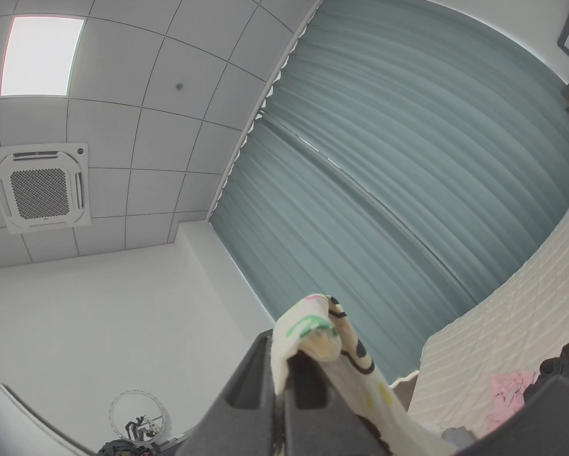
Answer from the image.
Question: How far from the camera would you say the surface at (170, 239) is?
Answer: 8.6 feet

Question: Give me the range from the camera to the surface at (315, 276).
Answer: 6.0 feet

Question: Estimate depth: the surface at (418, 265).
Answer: 4.2 feet

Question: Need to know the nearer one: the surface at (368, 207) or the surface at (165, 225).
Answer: the surface at (368, 207)

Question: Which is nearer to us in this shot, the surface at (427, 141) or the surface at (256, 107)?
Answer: the surface at (427, 141)

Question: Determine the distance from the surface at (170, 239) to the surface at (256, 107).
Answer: 6.9 feet

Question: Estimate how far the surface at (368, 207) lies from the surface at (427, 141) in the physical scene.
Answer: 2.1 feet

